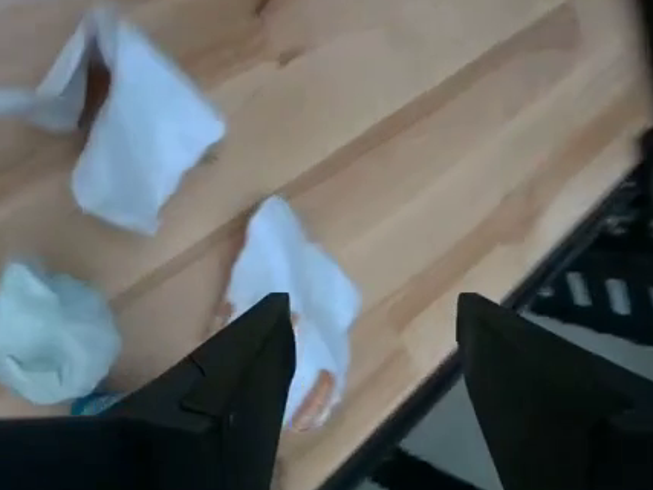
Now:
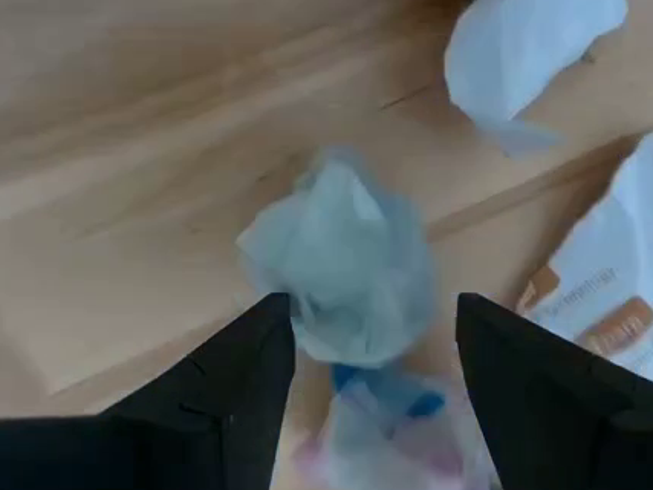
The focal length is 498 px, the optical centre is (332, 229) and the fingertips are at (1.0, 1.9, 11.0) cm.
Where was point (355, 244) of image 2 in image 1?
[37, 314]
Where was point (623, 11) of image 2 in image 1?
[221, 128]
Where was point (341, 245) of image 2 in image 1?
[28, 317]
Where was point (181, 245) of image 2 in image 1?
out of view
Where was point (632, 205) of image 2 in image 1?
[268, 245]
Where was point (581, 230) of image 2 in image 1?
[238, 269]
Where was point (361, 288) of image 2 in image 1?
[50, 341]
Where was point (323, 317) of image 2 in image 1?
[32, 370]
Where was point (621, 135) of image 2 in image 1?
[255, 201]
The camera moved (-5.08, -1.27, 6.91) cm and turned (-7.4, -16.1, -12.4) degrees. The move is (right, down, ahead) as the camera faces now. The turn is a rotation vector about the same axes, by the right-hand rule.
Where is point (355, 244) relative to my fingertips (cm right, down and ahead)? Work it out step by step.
Match in image 1: (37, 314)
Lens distortion: small
With the camera's turn undone = (37, 314) rotated by (7.4, 16.1, 12.4) degrees = (200, 200)
Disparity in x = 200 - 355 = -155 px
Pixels from centre = 200 - 332 = -132 px
Depth = (focal length * move right - pixels from centre * move ahead) / disparity = (498 * (-5.08) - (-132) * 6.91) / (-155) = (-2529.84 - (-912.12)) / (-155) = -1617.72 / (-155) = 10.4 cm
Right of the camera = (x - centre x) * depth / focal length = (355 - 332) * 10.4 / 498 = 0.5 cm
Down from the camera = (y - centre y) * depth / focal length = (244 - 229) * 10.4 / 498 = 0.3 cm
Offset = (right, down, depth) - fingertips = (0.5, 0.3, 10.4) - (1.0, 1.9, 11.0) = (-0.5, -1.6, -0.6) cm
If I closed now, would that point be between the fingertips? maybe
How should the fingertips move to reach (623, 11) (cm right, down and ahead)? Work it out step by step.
Match in image 1: (221, 128)
Lens distortion: small
With the camera's turn undone = (221, 128) rotated by (7.4, 16.1, 12.4) degrees = (392, 54)
Disparity in x = 392 - 623 = -231 px
Pixels from centre = 392 - 332 = 60 px
Depth = (focal length * move right - pixels from centre * move ahead) / disparity = (498 * (-5.08) - 60 * 6.91) / (-231) = (-2529.84 - 414.6) / (-231) = -2944.44 / (-231) = 12.7 cm
Right of the camera = (x - centre x) * depth / focal length = (623 - 332) * 12.7 / 498 = 7.4 cm
Down from the camera = (y - centre y) * depth / focal length = (11 - 229) * 12.7 / 498 = -5.6 cm
Offset = (right, down, depth) - fingertips = (7.4, -5.6, 12.7) - (1.0, 1.9, 11.0) = (6.4, -7.5, 1.7) cm
If I closed now, would that point be between the fingertips? no
